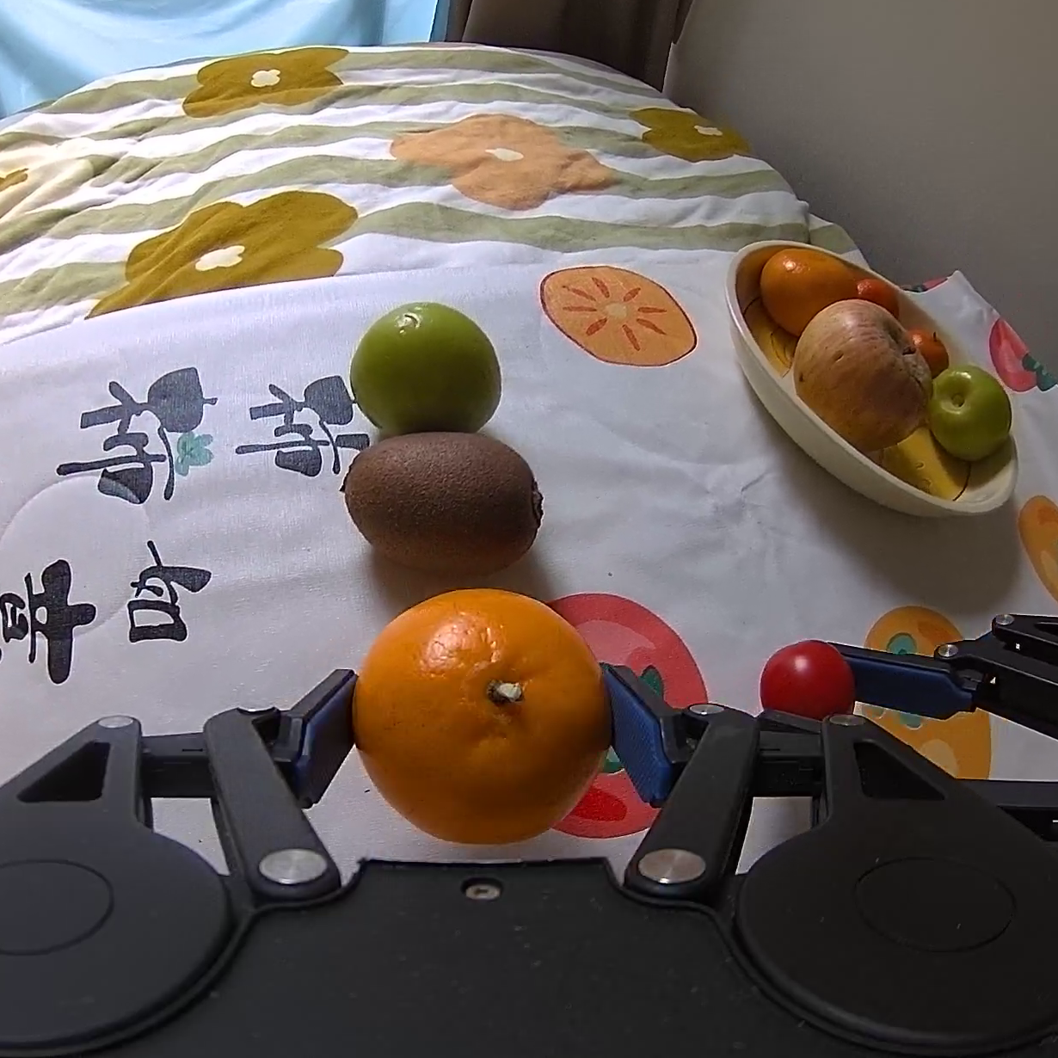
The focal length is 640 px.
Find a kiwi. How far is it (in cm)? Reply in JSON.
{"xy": [448, 504], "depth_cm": 20.3}
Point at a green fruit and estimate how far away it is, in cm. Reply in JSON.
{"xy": [424, 368], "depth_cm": 21.9}
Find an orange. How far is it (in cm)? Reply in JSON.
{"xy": [482, 702], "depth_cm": 12.2}
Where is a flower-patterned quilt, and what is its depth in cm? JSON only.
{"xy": [147, 186], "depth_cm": 66.4}
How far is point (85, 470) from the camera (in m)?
0.225
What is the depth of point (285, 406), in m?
0.254
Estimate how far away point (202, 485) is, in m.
0.230
